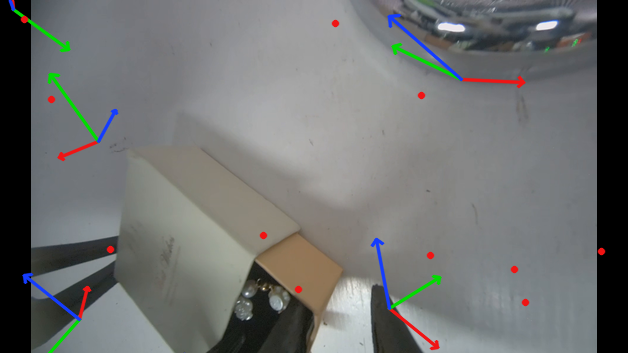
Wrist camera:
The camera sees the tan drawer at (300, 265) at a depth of 3.7 in.
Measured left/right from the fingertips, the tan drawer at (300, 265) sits 0.6 in to the left.
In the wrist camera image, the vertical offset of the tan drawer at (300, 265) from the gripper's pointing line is 0.4 in up.
